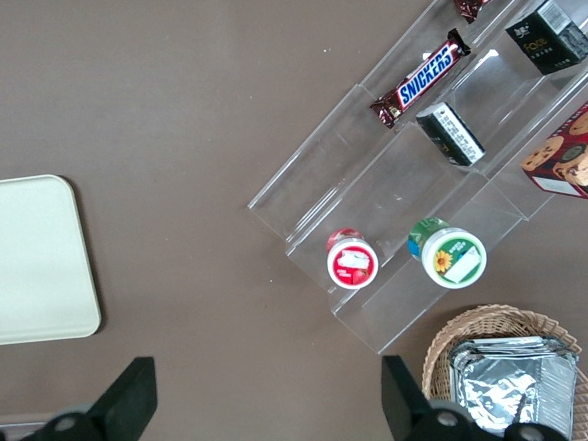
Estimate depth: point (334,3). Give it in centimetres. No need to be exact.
roughly 53 cm
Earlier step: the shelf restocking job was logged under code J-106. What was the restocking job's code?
J-106
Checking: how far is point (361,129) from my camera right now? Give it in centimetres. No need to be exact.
roughly 56 cm
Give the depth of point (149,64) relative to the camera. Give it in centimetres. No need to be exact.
roughly 56 cm
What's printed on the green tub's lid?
It has a yellow sunflower on a green background, with a blank white patch.
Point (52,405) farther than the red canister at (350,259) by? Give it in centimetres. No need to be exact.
roughly 24 cm
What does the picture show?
A robot gripper's view of a clear stepped rack holding snacks, small boxes and two white-lidded tubs, with a pale tray on the left and a wicker basket holding a foil package at the lower right.
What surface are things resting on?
They're on a plain, smooth grey-brown surface.
